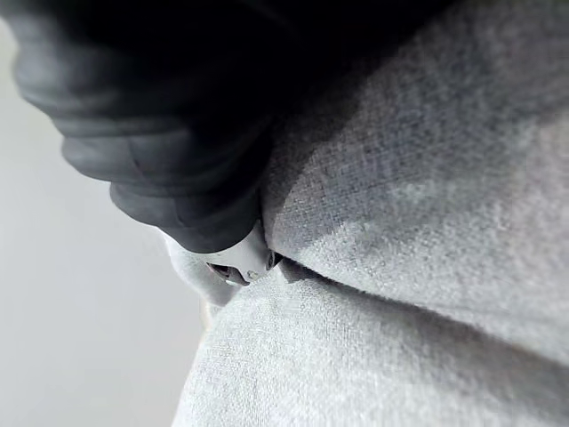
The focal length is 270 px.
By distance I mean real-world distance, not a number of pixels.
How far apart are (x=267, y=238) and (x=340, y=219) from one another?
0.03 metres

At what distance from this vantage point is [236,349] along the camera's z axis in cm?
9.7

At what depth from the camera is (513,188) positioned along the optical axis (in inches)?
1.93

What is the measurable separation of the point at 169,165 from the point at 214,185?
0.47 inches

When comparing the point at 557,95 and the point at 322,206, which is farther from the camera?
the point at 322,206

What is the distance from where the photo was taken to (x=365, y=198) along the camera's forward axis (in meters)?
0.06

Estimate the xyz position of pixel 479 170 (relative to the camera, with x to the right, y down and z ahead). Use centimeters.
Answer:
(3.8, -1.0, 5.0)

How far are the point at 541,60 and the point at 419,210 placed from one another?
3.0cm

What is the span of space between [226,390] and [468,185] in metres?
0.09

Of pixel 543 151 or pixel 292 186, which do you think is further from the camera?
pixel 292 186

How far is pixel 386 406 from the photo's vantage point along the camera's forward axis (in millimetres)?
68

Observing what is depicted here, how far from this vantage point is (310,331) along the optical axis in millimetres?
77

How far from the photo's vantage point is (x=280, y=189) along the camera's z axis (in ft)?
0.23

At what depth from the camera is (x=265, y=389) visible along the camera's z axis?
0.08m

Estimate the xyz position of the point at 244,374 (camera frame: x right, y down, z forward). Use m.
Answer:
(-0.011, 0.050, 0.088)

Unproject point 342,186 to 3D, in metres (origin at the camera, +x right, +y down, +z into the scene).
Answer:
(0.016, -0.009, 0.065)

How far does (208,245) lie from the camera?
77 millimetres

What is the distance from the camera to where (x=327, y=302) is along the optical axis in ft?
0.25

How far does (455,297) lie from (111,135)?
0.281 ft

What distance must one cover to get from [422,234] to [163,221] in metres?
0.06

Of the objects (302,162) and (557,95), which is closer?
(557,95)
